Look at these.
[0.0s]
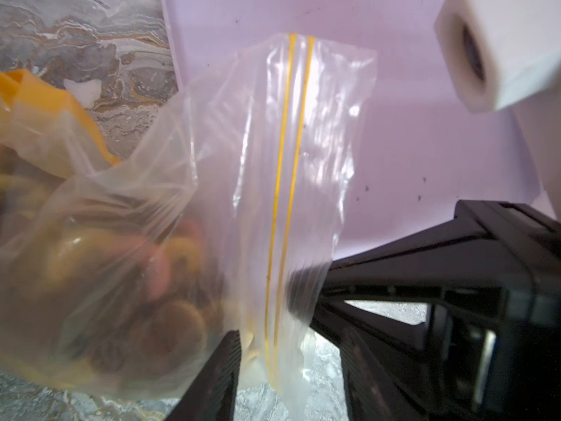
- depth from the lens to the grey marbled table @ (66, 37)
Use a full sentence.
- The grey marbled table @ (66, 37) appears at a camera distance of 154 mm.
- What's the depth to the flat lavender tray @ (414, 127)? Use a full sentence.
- The distance from the camera to the flat lavender tray @ (414, 127) is 182 mm.
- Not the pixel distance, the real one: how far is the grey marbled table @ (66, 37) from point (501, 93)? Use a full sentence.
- The distance of the grey marbled table @ (66, 37) from point (501, 93) is about 229 mm.
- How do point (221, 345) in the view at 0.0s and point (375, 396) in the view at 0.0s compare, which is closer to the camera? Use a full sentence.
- Measured from the camera, the closer of point (221, 345) in the view at 0.0s and point (375, 396) in the view at 0.0s is point (375, 396) in the view at 0.0s.
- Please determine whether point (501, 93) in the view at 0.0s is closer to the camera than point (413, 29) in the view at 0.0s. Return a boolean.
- true
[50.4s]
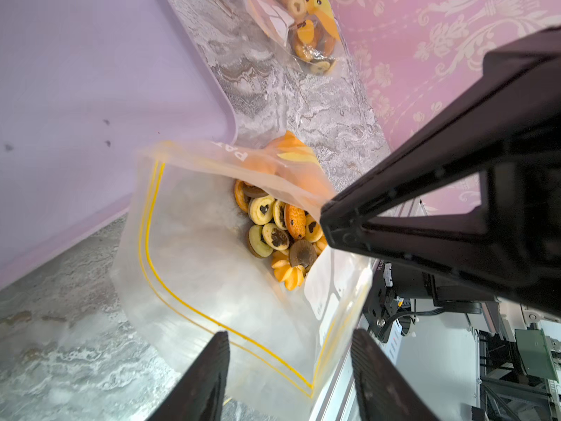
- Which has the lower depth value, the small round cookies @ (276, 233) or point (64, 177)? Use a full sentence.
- Of the small round cookies @ (276, 233) and point (64, 177), the lower depth value goes to point (64, 177).
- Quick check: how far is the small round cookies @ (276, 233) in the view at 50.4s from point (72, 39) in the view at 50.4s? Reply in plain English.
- Straight-line distance, the small round cookies @ (276, 233) in the view at 50.4s to point (72, 39) in the view at 50.4s: 200 mm.
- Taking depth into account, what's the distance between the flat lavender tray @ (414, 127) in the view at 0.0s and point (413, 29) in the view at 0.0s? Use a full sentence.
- The flat lavender tray @ (414, 127) in the view at 0.0s and point (413, 29) in the view at 0.0s are 74 mm apart.
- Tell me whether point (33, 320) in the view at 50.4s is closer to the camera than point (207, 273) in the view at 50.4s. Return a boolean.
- true
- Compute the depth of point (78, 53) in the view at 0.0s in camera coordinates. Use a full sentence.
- The range from the camera to point (78, 53) in the view at 0.0s is 155 mm.
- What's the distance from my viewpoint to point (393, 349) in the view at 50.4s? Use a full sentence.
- The distance from the camera to point (393, 349) in the view at 50.4s is 378 mm.
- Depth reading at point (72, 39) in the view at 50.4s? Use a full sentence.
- Looking through the camera, point (72, 39) in the view at 50.4s is about 166 mm away.
